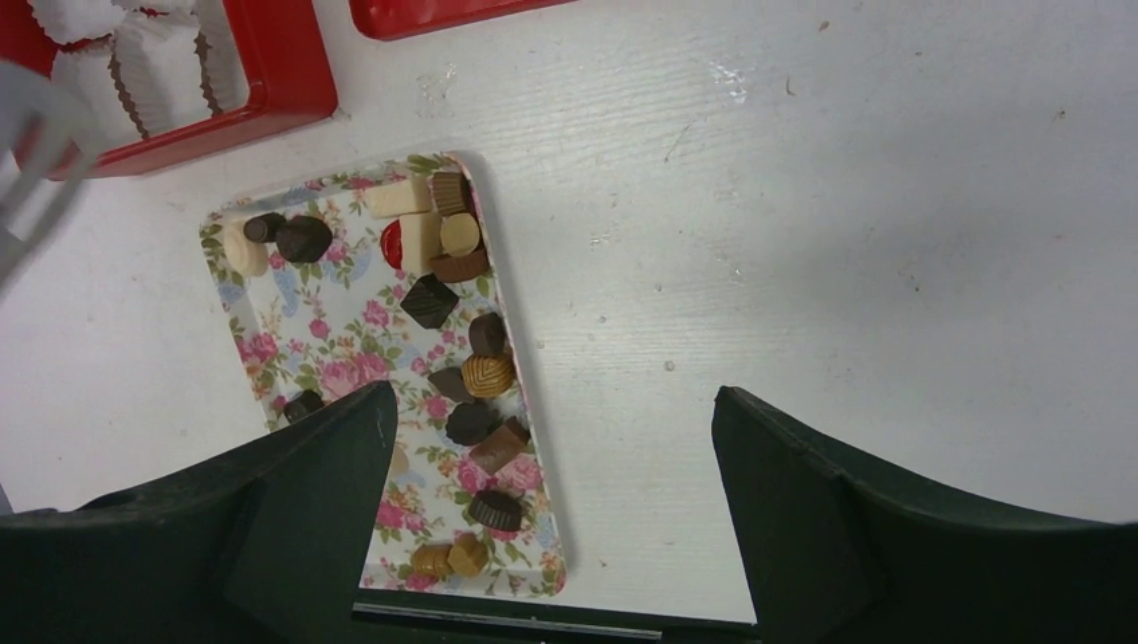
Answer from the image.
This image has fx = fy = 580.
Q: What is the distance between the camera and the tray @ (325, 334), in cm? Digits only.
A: 39.9
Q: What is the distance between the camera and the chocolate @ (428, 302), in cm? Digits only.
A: 35.0
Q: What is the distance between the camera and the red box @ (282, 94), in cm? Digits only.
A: 30.7
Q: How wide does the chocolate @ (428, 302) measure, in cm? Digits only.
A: 2.6
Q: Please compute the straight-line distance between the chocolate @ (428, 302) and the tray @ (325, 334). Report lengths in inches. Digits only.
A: 3.9
